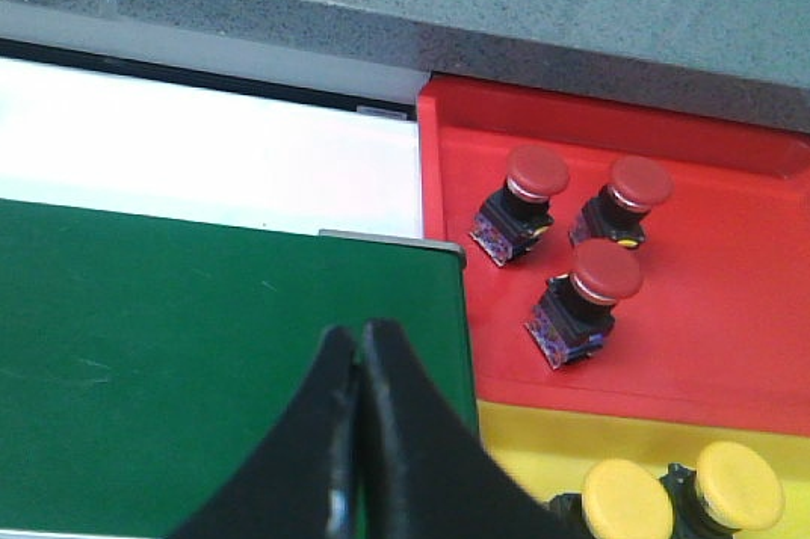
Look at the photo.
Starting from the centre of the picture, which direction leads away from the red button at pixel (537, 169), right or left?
left
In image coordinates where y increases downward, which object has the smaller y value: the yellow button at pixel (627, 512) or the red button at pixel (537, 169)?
the red button
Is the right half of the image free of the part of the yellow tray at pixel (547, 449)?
no
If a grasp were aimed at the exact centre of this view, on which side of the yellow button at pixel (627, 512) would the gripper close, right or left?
left
